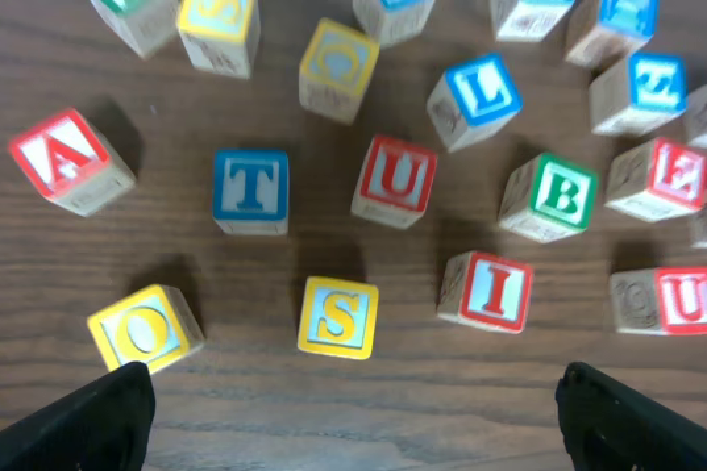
The width of the block seen at (341,301) is 31 mm.
From the viewpoint of this photo, the block seen at (341,301) is 175 mm away.
